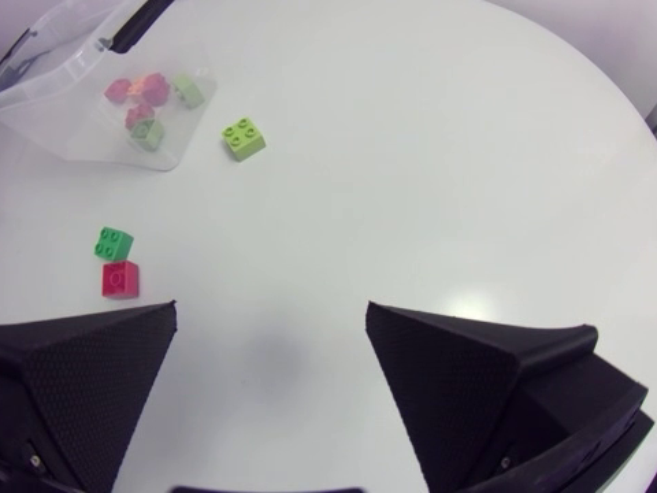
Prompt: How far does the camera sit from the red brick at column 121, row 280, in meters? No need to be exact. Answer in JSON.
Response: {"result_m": 0.24}

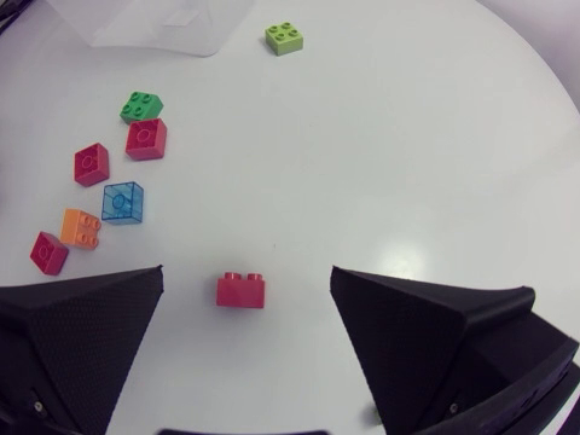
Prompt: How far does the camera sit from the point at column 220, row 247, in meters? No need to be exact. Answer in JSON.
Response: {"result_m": 0.21}

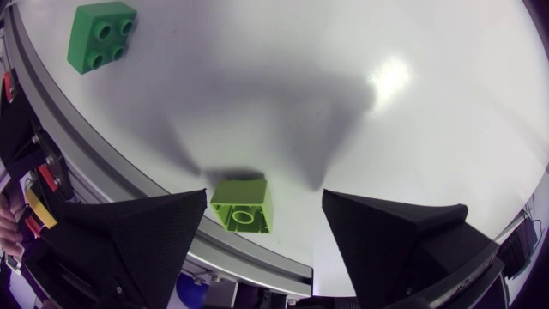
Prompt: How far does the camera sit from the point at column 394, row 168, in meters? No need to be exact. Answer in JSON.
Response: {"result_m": 0.11}

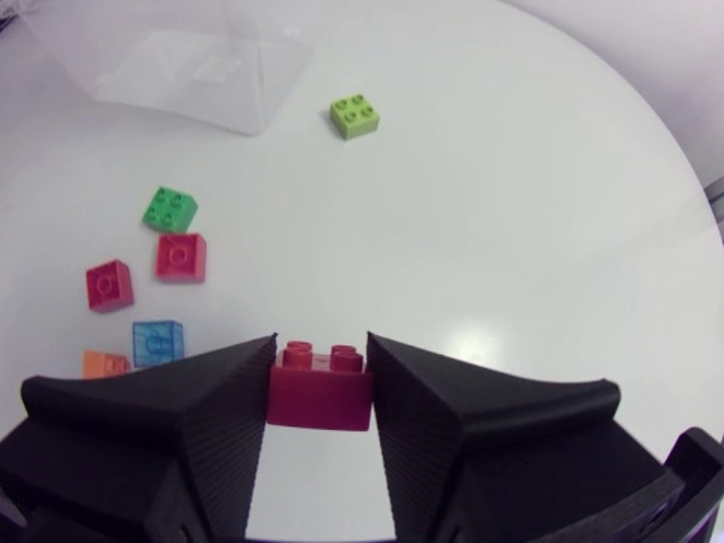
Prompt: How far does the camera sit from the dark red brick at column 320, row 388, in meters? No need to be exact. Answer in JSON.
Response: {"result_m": 0.10}

